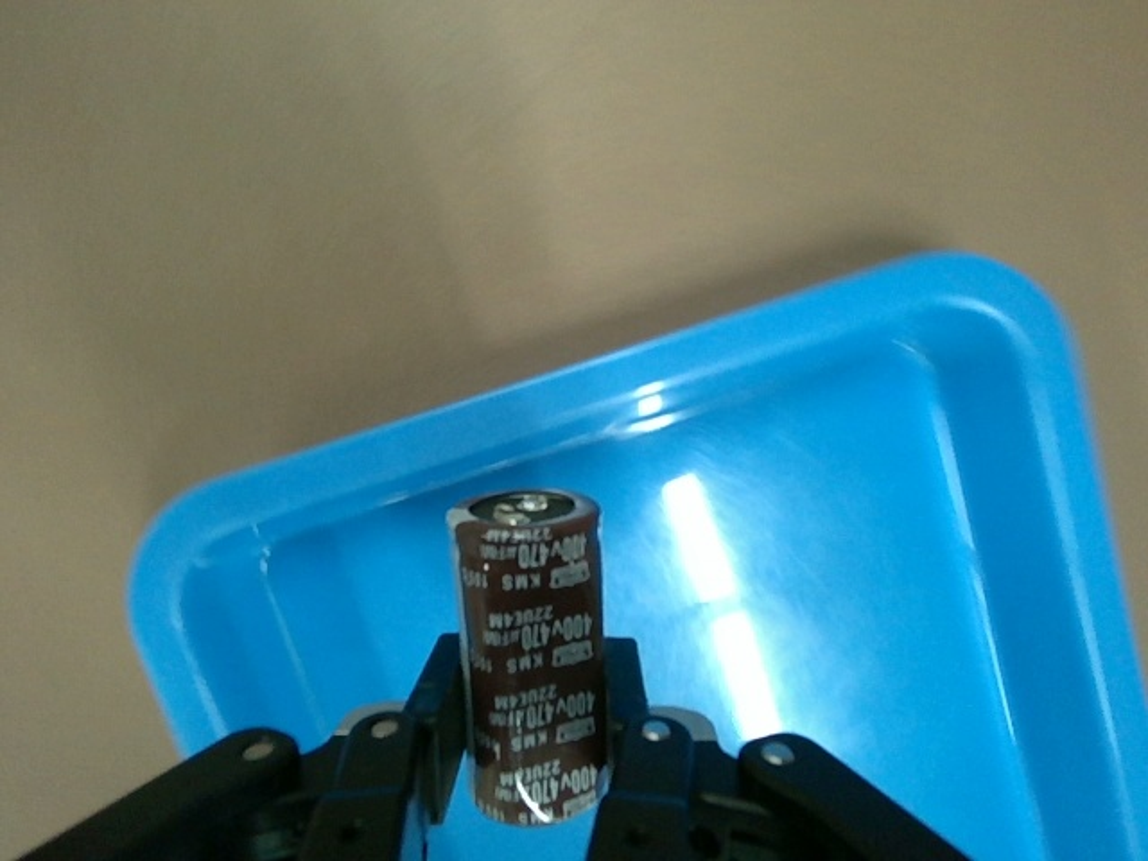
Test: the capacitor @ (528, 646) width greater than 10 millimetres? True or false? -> true
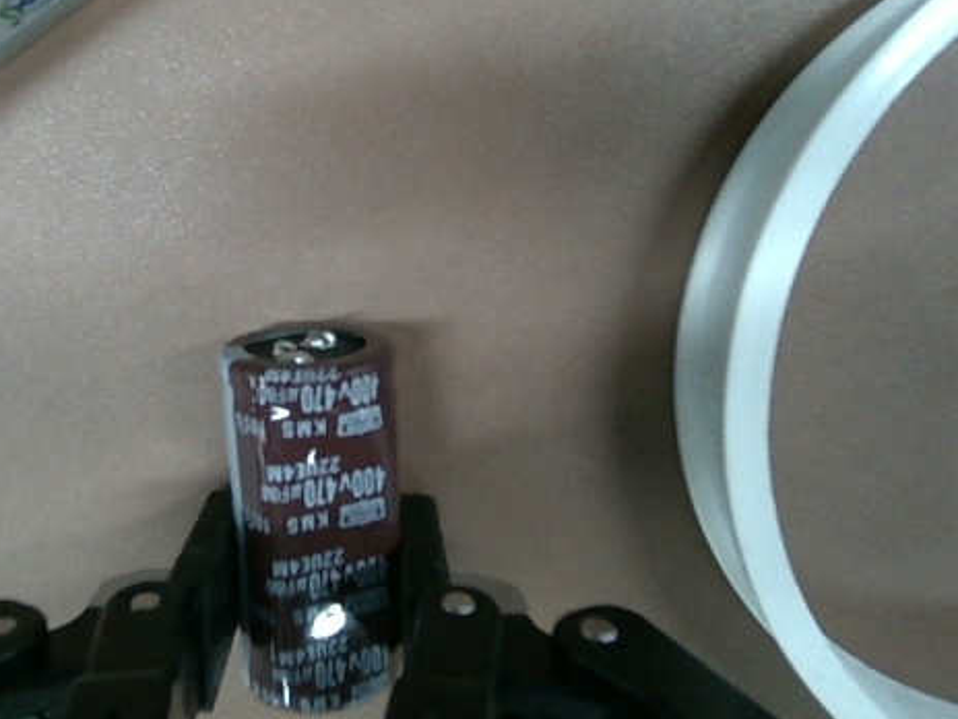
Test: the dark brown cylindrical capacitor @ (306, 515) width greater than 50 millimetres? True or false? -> false
